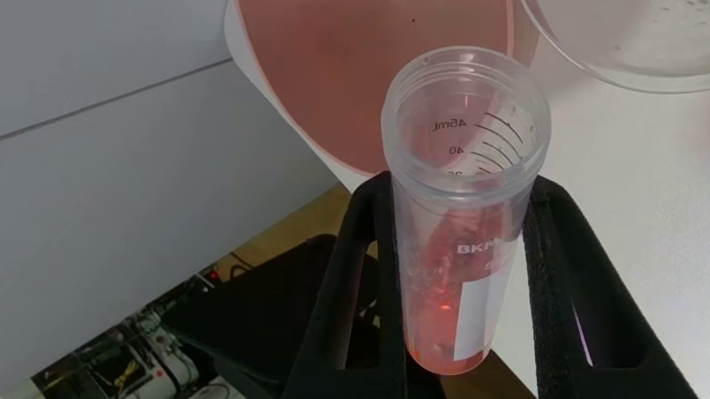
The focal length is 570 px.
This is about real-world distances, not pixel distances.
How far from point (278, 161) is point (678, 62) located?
522 millimetres

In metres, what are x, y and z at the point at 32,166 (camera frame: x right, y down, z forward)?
(-0.211, -0.021, 0.397)

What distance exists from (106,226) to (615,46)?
44.2 cm

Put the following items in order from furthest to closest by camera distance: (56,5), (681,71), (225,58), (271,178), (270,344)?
(270,344) → (271,178) → (225,58) → (56,5) → (681,71)

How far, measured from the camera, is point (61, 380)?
2552 millimetres

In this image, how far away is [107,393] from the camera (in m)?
2.622

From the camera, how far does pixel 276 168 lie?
71.0 cm

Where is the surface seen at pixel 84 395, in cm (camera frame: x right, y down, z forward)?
(-116.8, 85.4, 257.9)

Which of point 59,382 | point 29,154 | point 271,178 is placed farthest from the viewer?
point 59,382

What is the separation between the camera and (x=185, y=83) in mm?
446

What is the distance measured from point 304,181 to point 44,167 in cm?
43.6

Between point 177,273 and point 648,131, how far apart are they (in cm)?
60.6

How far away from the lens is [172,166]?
52.7cm

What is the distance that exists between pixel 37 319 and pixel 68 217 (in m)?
0.152

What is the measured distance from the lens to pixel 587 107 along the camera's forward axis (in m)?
0.267

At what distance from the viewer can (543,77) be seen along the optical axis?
276mm

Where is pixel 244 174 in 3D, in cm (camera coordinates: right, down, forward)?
(-12.1, -2.7, 65.3)

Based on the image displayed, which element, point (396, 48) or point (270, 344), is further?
point (270, 344)

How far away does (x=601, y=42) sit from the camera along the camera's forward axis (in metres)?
0.249

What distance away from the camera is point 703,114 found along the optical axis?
0.230 meters

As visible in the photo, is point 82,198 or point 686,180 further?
point 82,198

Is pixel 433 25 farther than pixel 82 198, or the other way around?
pixel 82 198

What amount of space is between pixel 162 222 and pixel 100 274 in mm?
75
